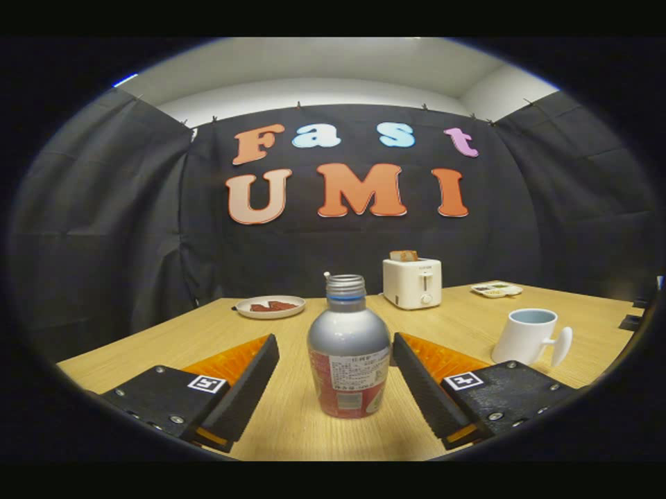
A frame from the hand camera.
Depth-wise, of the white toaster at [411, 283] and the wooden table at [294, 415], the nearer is the wooden table.
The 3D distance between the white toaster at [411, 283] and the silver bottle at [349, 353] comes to 436 millimeters.
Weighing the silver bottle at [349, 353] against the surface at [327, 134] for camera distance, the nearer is the silver bottle at [349, 353].
